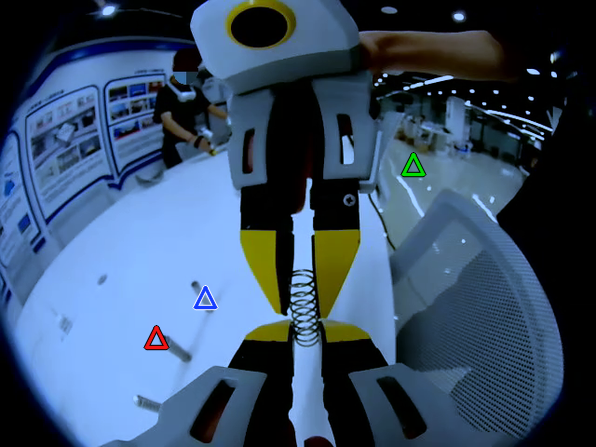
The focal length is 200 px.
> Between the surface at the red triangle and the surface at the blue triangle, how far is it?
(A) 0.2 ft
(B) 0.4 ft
(B)
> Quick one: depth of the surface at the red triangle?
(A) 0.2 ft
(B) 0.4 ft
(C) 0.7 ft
(C)
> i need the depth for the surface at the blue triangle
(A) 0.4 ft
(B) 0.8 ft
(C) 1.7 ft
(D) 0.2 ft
(B)
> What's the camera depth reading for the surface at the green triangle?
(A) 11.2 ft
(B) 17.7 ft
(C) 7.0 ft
(A)
